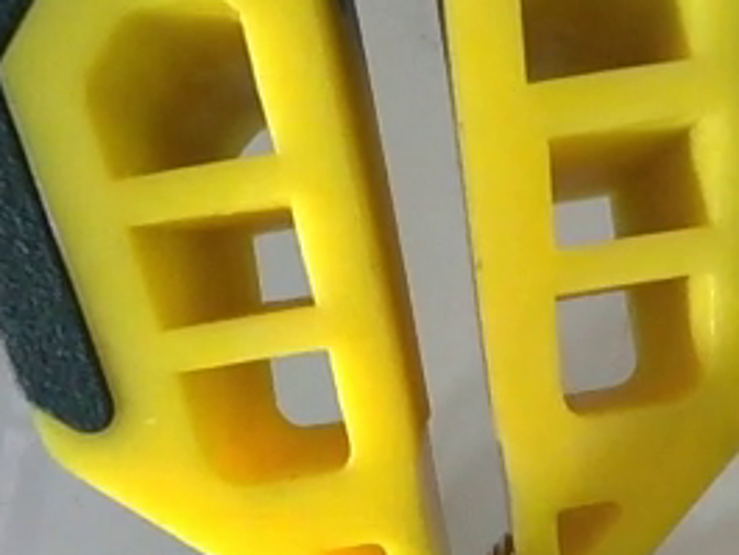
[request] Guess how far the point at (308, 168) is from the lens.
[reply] 75 millimeters
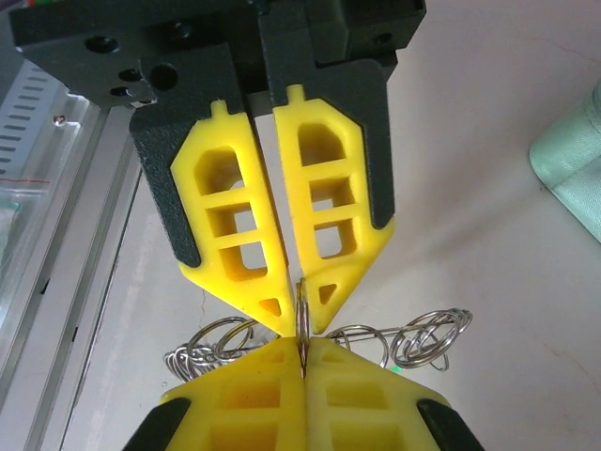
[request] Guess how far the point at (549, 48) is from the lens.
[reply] 438 millimeters
